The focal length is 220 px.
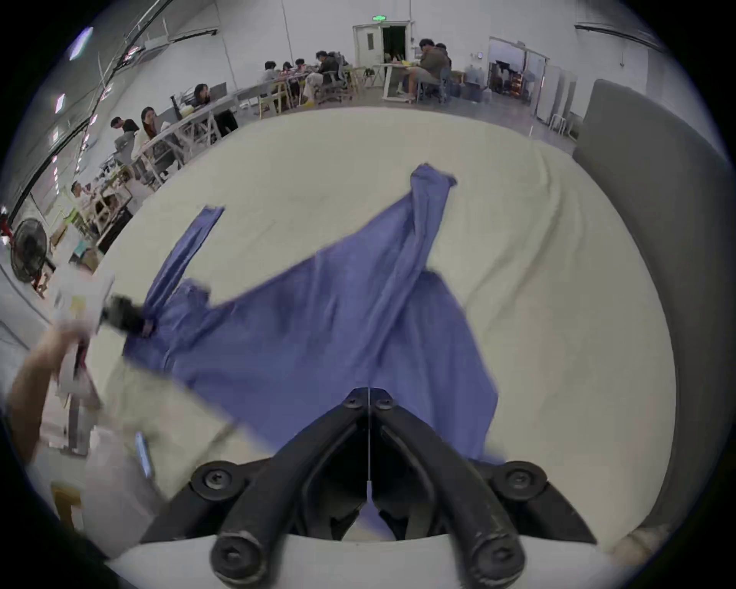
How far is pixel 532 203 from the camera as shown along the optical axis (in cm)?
37.9

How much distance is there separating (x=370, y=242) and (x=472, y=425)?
0.281 metres

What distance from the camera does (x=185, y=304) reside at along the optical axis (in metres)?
0.295

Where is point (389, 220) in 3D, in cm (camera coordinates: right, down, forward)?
(3.6, -12.5, 35.3)

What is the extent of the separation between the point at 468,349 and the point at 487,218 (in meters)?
0.256

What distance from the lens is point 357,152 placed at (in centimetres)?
52.3

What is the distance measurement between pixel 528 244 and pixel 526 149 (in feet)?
2.183

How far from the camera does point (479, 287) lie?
274mm

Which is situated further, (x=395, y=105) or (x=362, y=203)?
(x=395, y=105)

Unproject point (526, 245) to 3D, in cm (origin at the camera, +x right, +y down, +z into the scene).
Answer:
(27.8, -8.7, 31.1)

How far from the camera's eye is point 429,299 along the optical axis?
0.899ft

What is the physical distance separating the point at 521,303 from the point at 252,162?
82.1cm

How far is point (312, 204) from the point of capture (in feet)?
1.300

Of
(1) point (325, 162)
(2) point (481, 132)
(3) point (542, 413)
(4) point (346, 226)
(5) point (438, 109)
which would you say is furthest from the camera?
(5) point (438, 109)

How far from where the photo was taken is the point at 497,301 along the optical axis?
26.1 cm

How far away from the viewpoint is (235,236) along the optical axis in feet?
1.218

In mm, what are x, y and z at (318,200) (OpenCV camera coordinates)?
(-98, -188, 402)

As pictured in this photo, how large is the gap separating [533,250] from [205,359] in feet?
1.819

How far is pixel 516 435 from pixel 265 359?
1.034 feet

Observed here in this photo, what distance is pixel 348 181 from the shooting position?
1.424 feet

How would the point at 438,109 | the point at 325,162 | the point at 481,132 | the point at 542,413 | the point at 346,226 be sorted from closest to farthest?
1. the point at 542,413
2. the point at 346,226
3. the point at 325,162
4. the point at 481,132
5. the point at 438,109

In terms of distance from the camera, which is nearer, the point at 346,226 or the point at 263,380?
the point at 263,380
